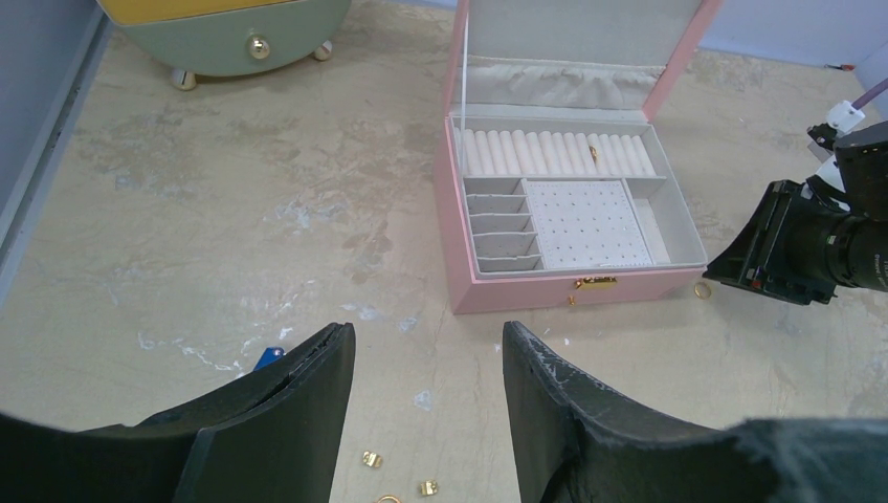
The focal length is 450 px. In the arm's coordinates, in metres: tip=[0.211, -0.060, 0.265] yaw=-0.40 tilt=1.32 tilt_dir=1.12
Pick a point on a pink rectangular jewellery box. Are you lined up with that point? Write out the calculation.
Pink rectangular jewellery box: pixel (569, 231)
Spot straight below the gripper: (381, 429)
Gap right in the picture ≈ 0.151 m
Gap up in the picture ≈ 0.162 m
Picture right, in the arm's axes = (cos(yaw), sin(yaw)) = (cos(-0.40), sin(-0.40)) = (0.921, -0.389)
Picture up, in the arm's axes = (-sin(yaw), cos(yaw)) = (0.389, 0.921)
Move = gap right · picture right + gap up · picture up = 0.151 · (0.921, -0.389) + 0.162 · (0.389, 0.921) = (0.202, 0.090) m
New position = tip + move = (0.211, -0.060) + (0.202, 0.090) = (0.413, 0.030) m
Distance to move = √(0.202² + 0.090²) = 0.221 m
Lined up (within 0.02 m)? 0.221 ≥ 0.02, so no
